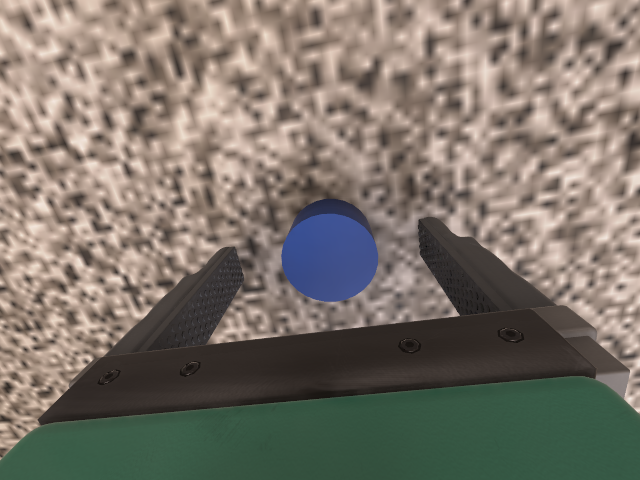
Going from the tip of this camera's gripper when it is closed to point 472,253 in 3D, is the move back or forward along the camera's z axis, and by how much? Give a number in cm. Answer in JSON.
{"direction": "back", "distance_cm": 6.4}

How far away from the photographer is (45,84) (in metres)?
0.181

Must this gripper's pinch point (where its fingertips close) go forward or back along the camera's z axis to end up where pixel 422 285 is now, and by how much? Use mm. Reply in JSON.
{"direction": "forward", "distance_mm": 31}

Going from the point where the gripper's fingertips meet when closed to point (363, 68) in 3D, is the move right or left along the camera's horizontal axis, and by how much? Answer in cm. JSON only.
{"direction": "right", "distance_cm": 2.0}

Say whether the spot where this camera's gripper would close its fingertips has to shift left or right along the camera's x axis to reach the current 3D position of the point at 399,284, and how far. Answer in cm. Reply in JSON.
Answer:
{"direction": "right", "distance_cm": 5.3}

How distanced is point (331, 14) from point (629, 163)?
194 mm

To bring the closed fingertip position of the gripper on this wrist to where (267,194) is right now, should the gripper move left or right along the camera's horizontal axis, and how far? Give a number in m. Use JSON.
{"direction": "left", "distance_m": 0.039}

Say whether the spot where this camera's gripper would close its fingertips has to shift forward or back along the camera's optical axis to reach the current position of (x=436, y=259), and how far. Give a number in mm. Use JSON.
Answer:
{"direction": "back", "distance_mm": 37}

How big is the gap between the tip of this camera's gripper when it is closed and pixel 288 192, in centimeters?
4.6

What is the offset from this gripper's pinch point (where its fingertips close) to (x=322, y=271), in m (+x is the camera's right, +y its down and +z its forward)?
(-0.003, 0.012, -0.008)

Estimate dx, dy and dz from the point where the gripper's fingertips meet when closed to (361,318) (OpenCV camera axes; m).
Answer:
(0.027, 0.053, 0.044)

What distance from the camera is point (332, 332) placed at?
7.4cm

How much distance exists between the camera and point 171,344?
4.44 inches

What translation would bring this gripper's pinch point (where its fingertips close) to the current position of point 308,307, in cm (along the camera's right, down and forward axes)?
(-1.3, 4.4, 4.3)

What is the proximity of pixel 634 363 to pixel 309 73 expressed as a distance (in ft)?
1.037

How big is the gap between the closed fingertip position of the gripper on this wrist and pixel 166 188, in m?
0.115

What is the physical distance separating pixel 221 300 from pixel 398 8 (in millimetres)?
179

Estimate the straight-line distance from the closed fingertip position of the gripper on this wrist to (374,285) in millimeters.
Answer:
55

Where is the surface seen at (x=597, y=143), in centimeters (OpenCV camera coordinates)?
(16.2, -5.6, 17.7)

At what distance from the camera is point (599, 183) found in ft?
0.606
